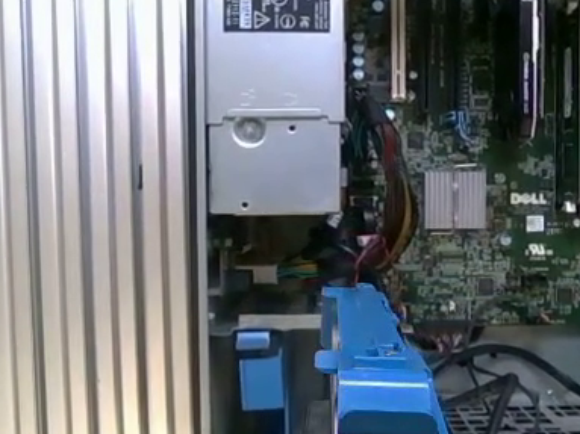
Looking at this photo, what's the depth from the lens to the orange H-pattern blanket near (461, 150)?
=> This photo doesn't show any orange H-pattern blanket.
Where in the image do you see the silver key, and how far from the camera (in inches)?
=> No silver key in view, so I can't say.
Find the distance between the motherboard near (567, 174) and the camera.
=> about 16.7 inches
